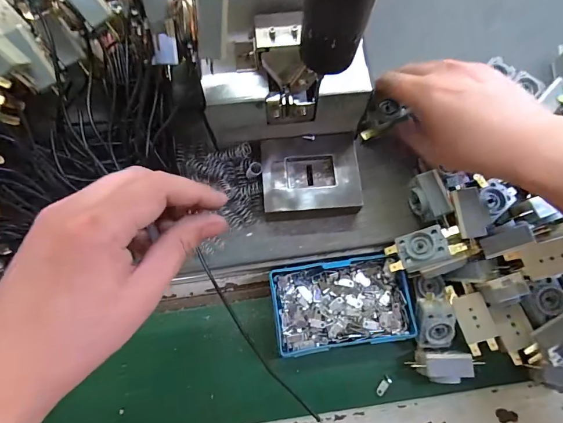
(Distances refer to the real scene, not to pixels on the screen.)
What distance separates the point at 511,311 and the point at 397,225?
11.8 cm

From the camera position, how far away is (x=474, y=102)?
228 millimetres

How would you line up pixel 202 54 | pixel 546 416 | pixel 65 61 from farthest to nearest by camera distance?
pixel 546 416, pixel 65 61, pixel 202 54

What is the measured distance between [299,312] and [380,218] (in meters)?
0.108

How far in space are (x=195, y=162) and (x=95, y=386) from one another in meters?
0.205

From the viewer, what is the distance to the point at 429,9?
37.3cm

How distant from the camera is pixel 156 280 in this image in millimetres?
182

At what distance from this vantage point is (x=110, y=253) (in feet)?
0.528

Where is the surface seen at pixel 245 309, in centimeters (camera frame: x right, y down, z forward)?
(-3.3, 8.9, 32.2)

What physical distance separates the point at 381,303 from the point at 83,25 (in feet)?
1.003

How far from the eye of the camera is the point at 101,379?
0.298 meters

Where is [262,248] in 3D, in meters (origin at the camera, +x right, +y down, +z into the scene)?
(-0.016, 0.031, 0.303)

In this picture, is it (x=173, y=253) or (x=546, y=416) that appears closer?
(x=173, y=253)

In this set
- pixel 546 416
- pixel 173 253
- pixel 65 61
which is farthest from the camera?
pixel 546 416

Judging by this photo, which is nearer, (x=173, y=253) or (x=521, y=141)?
(x=173, y=253)

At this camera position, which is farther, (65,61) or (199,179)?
(199,179)

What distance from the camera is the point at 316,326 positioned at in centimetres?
30.6

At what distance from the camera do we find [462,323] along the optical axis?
0.299 metres

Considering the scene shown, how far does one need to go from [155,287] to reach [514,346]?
28.6cm

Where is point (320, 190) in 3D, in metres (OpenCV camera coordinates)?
(0.032, -0.018, 0.295)

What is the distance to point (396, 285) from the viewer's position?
0.309 metres

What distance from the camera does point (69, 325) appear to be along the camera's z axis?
0.156 metres

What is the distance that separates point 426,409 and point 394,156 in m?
0.219
